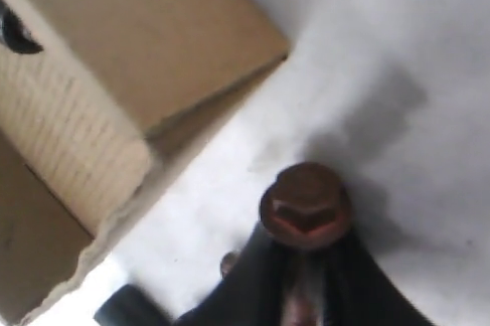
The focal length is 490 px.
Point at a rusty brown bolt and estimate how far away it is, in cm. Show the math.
Position in the image: (303, 206)
Edges: (265, 228), (344, 188)
Span in the image = √((344 − 265)² + (228 − 188)²) = 89 px
Actual span ≈ 1.9 cm
Depth = focal length × actual span ÷ span in the image = 490 × 1.9 ÷ 89 = 10.5 cm
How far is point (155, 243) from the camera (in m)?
0.17
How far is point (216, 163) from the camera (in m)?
0.13
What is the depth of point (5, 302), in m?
0.17
